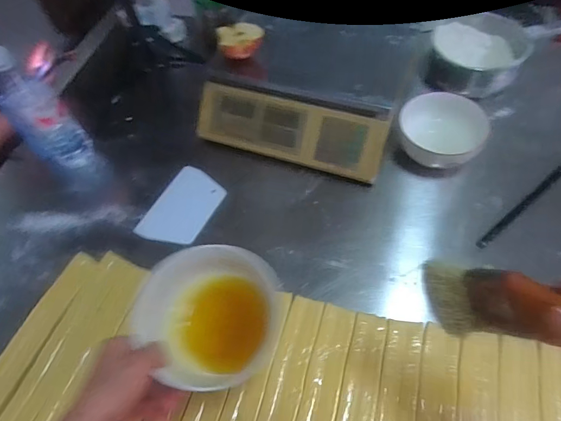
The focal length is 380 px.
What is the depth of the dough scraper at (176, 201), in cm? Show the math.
Edges: (205, 172), (150, 240)
Real size ≈ 14.6 cm
Size in pixels = √((205 - 150)² + (240 - 172)²) = 87 px
Depth = focal length · real size / size in pixels = 380 · 14.6 / 87 = 63.8 cm
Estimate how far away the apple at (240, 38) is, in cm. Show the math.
Edges: (216, 33), (264, 33)
Real size ≈ 8.2 cm
Size in pixels = 264 - 216 = 48 px
Depth = focal length · real size / size in pixels = 380 · 8.2 / 48 = 64.9 cm
